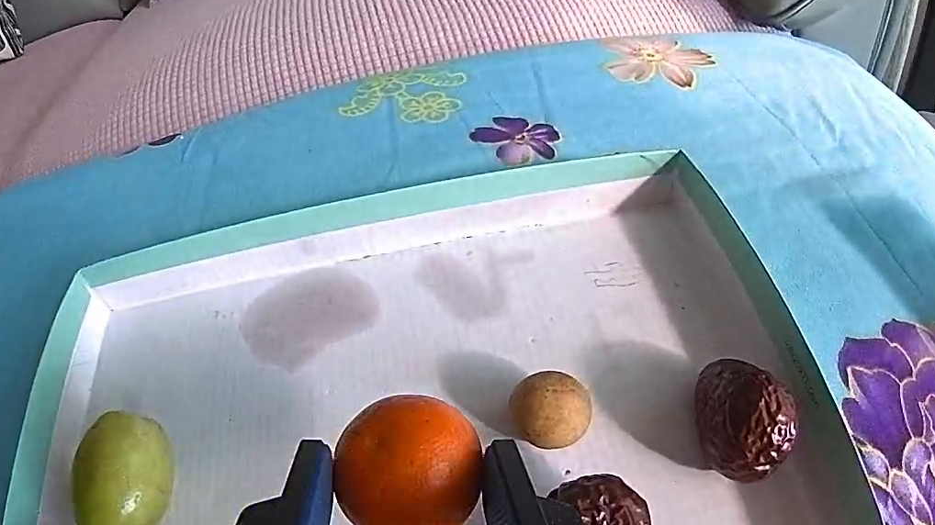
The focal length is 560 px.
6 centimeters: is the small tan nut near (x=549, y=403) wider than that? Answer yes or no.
No
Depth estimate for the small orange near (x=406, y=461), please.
11.7 centimeters
